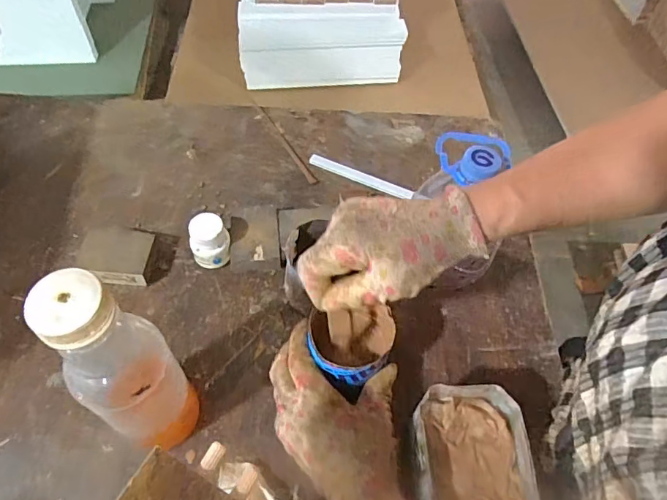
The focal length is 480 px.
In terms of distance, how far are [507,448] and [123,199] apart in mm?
447

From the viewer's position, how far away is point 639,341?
233 mm

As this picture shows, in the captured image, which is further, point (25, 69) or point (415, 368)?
point (25, 69)

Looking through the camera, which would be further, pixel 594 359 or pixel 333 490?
pixel 333 490

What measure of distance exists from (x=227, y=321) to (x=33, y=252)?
224 mm

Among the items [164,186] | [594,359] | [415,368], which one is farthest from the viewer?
[164,186]

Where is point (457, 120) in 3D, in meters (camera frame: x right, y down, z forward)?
(0.160, -0.167, 0.630)

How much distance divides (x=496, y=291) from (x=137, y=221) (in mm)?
382

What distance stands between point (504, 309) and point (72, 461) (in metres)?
0.411

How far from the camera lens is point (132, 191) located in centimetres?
53.5

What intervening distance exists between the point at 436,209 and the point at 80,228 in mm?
386

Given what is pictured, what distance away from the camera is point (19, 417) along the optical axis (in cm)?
39.7

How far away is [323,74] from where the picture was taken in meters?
1.596

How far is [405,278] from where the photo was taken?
320 mm

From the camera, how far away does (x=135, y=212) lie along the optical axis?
0.517m

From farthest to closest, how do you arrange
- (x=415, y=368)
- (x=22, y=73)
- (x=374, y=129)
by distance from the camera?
(x=22, y=73) → (x=374, y=129) → (x=415, y=368)

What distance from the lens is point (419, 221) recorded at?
1.048ft

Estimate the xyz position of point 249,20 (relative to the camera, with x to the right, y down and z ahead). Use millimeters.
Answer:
(-259, -703, 1468)

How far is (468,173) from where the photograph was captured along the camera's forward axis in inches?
16.13

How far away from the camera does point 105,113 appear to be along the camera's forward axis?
60.6 cm

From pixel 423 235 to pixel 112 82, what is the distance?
5.614 feet

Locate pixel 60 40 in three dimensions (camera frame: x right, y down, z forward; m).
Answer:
(-0.884, -0.679, 1.523)

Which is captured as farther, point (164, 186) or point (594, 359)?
point (164, 186)
